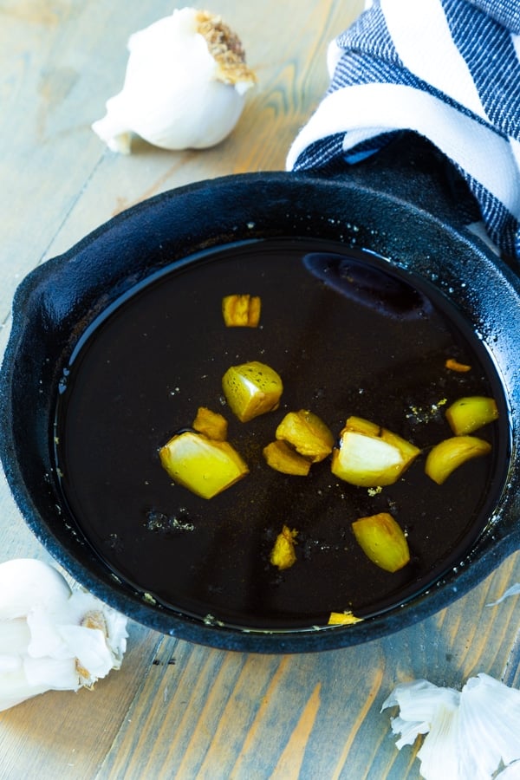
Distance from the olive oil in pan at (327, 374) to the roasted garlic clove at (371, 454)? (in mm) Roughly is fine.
35 millimeters
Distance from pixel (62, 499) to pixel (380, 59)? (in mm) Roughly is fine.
180 millimeters
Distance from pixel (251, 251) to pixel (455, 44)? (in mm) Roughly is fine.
96 millimeters
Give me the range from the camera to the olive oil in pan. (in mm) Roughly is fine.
423 millimeters
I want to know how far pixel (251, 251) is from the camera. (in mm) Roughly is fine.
448 millimeters
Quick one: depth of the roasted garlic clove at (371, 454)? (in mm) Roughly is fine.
401 millimeters
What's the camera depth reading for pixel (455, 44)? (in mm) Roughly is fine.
421 millimeters
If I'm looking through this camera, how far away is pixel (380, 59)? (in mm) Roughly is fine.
434 millimeters
